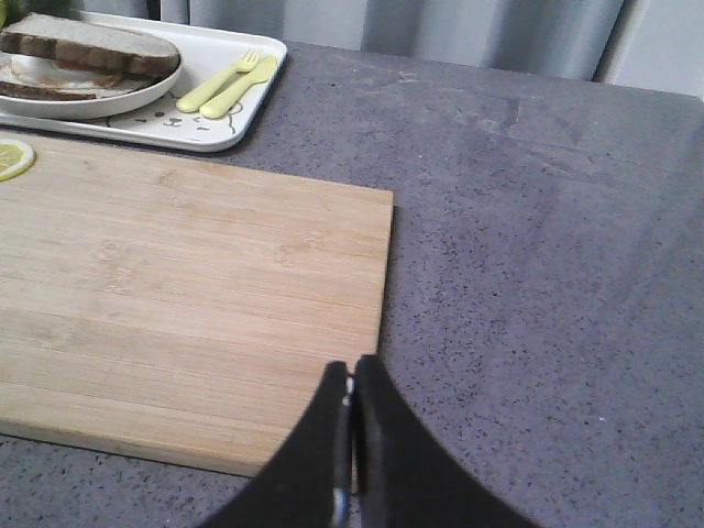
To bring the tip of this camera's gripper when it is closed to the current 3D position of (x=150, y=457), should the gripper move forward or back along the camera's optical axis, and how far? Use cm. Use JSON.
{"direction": "forward", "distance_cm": 14.3}

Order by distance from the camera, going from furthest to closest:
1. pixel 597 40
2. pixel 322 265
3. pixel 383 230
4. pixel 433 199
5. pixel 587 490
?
pixel 597 40 > pixel 433 199 > pixel 383 230 > pixel 322 265 > pixel 587 490

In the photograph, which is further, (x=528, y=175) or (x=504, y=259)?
(x=528, y=175)

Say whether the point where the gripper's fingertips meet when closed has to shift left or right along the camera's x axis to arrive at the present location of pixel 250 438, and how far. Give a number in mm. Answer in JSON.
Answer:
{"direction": "left", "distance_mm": 50}

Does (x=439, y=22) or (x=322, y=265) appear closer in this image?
(x=322, y=265)

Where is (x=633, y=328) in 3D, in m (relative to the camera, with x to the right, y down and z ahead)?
(0.189, 0.051, 0.362)

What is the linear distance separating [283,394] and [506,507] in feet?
0.74

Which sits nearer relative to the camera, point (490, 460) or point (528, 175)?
point (490, 460)

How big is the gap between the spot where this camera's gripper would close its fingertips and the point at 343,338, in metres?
0.20

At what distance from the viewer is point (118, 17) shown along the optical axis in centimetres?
66.6

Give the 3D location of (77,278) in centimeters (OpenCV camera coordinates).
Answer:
(-16.3, 1.7, 32.8)

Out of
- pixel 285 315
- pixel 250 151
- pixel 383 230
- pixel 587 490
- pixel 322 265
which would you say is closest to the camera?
pixel 587 490

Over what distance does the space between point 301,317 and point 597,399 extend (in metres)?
0.18

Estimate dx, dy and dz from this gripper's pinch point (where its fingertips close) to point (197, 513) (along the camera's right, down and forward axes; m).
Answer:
(-0.071, 0.087, 0.131)

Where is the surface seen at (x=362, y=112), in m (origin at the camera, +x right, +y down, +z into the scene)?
(0.015, -0.146, 0.573)

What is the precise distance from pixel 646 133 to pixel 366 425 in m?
0.62

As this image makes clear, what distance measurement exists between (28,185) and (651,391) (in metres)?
0.43

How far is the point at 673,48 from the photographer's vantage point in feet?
2.16

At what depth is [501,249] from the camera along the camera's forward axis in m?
0.41

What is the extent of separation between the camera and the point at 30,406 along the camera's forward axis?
0.26 metres

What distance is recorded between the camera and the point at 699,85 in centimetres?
68.0

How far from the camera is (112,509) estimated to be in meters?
0.25

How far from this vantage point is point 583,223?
1.478ft

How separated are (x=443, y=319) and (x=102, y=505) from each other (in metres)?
0.21

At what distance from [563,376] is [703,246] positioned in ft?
0.70

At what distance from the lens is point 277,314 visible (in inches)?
12.62

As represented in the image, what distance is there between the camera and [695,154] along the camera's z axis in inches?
22.42
